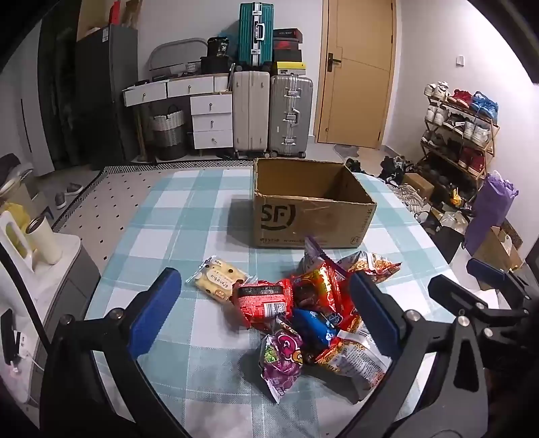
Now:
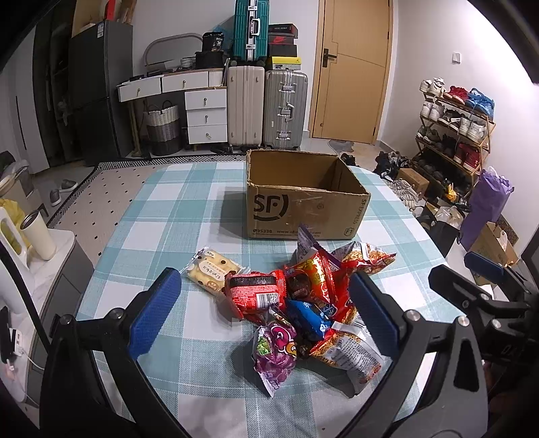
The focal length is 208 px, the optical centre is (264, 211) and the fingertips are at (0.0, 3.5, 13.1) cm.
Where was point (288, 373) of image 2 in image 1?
[294, 380]
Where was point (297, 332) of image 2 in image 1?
[304, 340]
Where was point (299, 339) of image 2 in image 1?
[306, 347]
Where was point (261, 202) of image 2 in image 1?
[269, 212]
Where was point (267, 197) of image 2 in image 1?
[275, 207]
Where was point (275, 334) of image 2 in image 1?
[282, 342]
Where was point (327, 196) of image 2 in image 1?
[334, 206]
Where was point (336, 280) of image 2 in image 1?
[342, 289]
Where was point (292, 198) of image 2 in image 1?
[299, 208]
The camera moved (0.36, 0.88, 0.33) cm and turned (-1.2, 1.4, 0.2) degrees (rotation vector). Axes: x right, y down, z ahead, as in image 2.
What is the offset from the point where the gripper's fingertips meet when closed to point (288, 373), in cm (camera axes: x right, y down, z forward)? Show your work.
Same point in image 1: (294, 380)
Lens distortion: too large to triangulate
Depth ≈ 20.3 cm
Right of the camera ≈ 3.1 cm
Down from the camera ≈ 20.7 cm
Offset = (right, down, depth) - fingertips = (3.1, 20.7, 20.3) - (0.0, 3.5, 13.1) = (3.1, 17.2, 7.2) cm
Would the fingertips close on that exact spot? no
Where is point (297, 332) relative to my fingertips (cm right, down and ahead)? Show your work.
Same point in image 1: (304, 340)
Lens distortion: too large to triangulate
Depth ≈ 23.3 cm
Right of the camera ≈ 4.4 cm
Down from the camera ≈ 15.7 cm
Offset = (right, down, depth) - fingertips = (4.4, 15.7, 23.3) - (0.0, 3.5, 13.1) = (4.4, 12.2, 10.2) cm
Would the fingertips close on that exact spot? no
